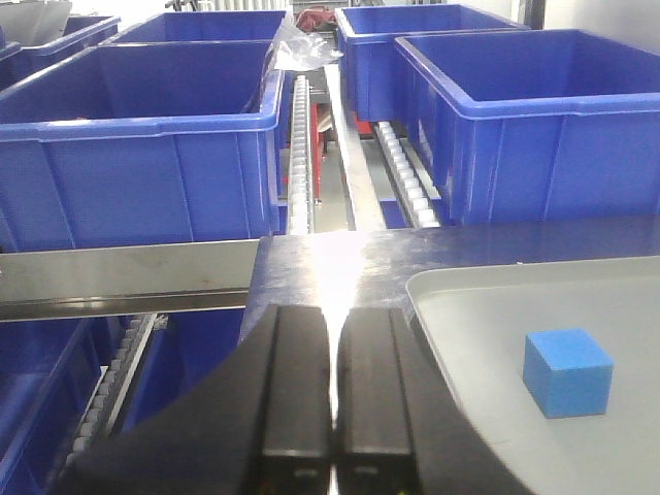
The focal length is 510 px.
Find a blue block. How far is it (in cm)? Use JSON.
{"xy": [566, 371], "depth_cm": 26.0}
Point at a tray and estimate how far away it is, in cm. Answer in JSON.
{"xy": [465, 309], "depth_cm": 41.0}
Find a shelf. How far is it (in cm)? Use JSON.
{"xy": [125, 276], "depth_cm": 62.0}
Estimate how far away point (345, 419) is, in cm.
8.0
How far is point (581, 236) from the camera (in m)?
0.54
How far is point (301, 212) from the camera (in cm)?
66.1
